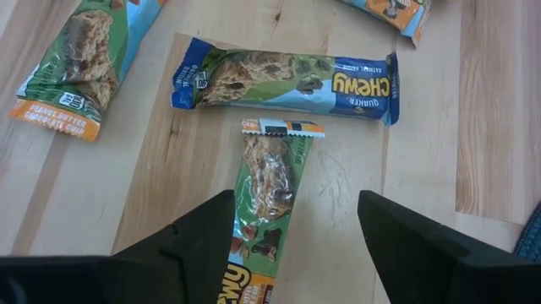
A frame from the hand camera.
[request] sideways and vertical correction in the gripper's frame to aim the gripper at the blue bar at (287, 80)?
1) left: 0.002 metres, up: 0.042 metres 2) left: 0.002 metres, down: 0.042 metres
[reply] 1) left: 0.002 metres, up: 0.042 metres
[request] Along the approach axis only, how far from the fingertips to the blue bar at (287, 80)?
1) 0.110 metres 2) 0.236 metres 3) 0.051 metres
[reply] 3) 0.051 metres
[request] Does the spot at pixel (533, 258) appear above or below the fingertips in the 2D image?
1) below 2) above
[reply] 1) below
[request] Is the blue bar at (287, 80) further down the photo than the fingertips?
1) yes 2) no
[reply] 2) no
